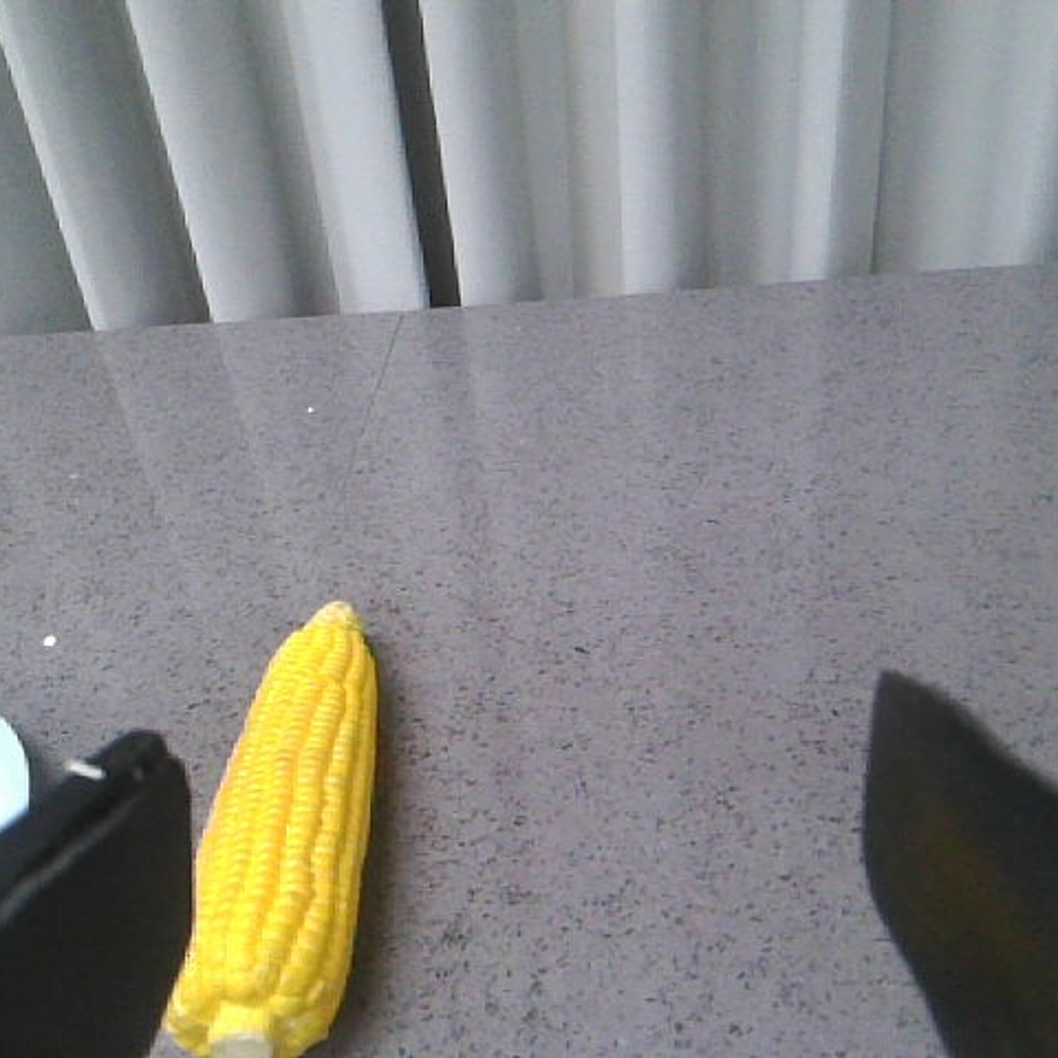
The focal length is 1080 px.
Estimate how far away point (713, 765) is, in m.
0.383
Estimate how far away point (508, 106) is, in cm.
70.1
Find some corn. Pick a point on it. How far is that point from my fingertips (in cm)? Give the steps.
Where the fingertips would meet: pixel (540, 801), depth ≈ 11.7 cm
Corn: pixel (258, 990), depth ≈ 28.0 cm
Ahead = object depth − fingertip depth = 28.0 − 11.7 = 16.3 cm
Right of the fingertips ≈ -6.8 cm
Down from the fingertips ≈ 9.3 cm
Total distance = √(ahead² + right² + down²) = √(16.3² + (-6.8)² + 9.3²) = 20.0 cm
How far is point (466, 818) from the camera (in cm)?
37.4
